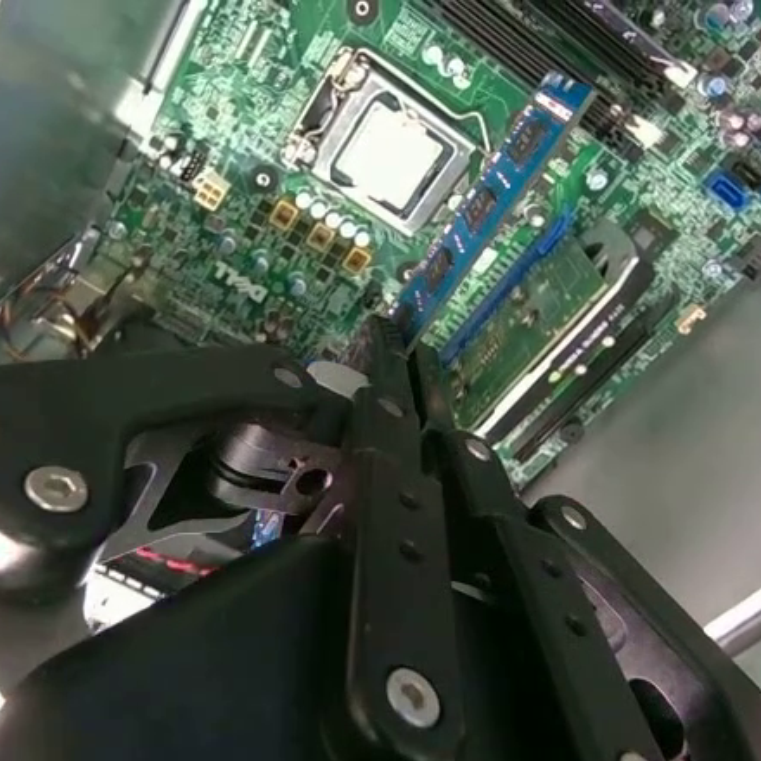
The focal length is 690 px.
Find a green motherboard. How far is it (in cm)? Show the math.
Position in the image: (277, 243)
Endpoints: (167, 76), (741, 279)
Span in pixels = √((741 − 167)² + (279 − 76)²) = 609 px
Real span ≈ 25.5 cm
Depth = focal length × real span / span in pixels = 690 × 25.5 / 609 = 28.9 cm
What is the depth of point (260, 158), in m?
0.283
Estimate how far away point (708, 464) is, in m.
0.262
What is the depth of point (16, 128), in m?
0.175
